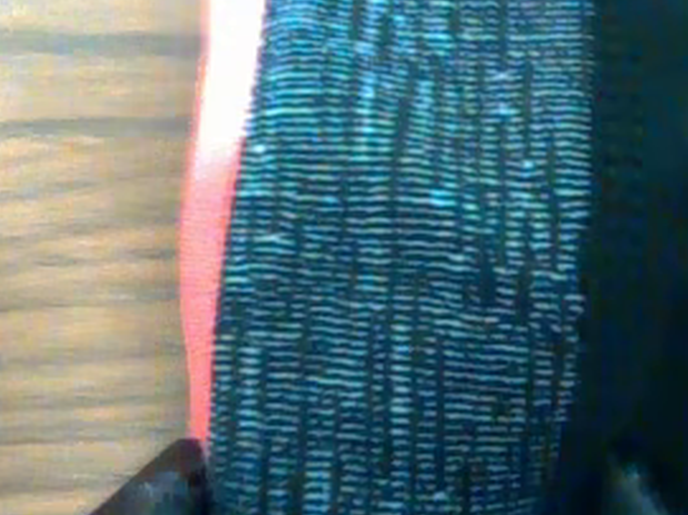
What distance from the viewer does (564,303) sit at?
8.5 centimetres

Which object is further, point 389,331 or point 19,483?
point 19,483

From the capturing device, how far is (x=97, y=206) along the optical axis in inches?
4.99

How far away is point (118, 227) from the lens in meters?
0.126

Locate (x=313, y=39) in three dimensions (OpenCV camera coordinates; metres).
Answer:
(-0.003, -0.024, 0.091)

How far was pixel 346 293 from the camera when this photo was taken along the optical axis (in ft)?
0.283

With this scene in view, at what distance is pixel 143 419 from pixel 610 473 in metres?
0.067

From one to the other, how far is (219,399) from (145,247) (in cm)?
4.3

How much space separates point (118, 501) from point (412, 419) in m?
0.029

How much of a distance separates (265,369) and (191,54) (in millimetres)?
58

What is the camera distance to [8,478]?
0.420 feet

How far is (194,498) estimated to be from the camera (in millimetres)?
88

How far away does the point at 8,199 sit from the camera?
0.430 ft

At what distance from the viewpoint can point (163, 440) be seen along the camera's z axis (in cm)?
12.2

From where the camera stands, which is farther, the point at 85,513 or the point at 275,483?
the point at 85,513

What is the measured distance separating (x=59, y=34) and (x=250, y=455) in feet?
0.259

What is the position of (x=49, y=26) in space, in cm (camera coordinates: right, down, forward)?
(-4.6, -3.7, 13.1)

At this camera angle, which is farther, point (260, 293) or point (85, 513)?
point (85, 513)

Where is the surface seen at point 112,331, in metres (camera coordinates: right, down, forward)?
(-0.034, 0.011, 0.125)

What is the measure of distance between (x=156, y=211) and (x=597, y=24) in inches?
2.70

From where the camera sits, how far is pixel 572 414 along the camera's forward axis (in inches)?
3.36
